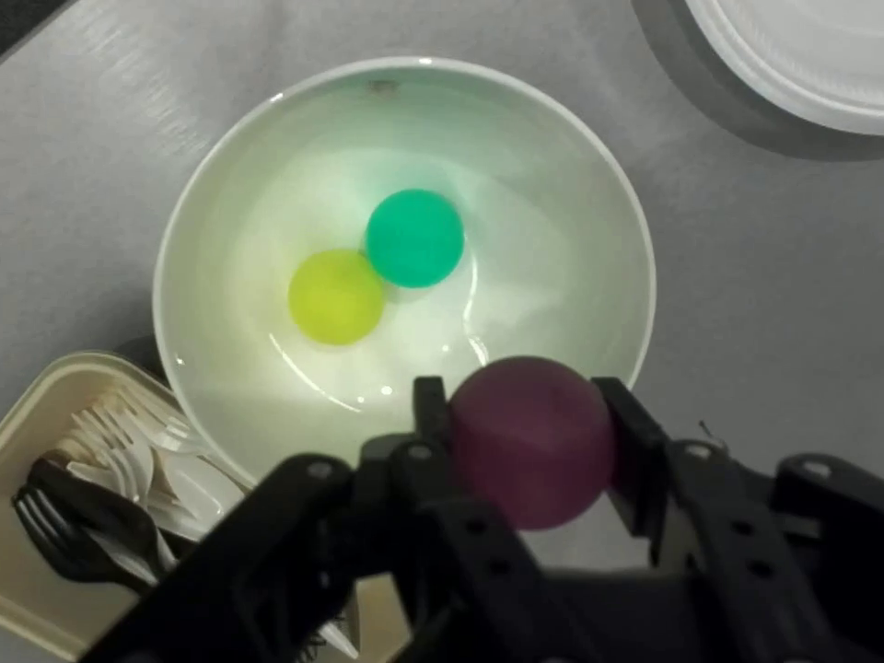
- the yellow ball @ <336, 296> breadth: 4 centimetres.
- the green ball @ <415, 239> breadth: 4 centimetres.
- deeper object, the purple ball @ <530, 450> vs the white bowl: The white bowl.
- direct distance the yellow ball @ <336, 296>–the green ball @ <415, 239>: 4 centimetres.
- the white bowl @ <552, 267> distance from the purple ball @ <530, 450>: 15 centimetres.
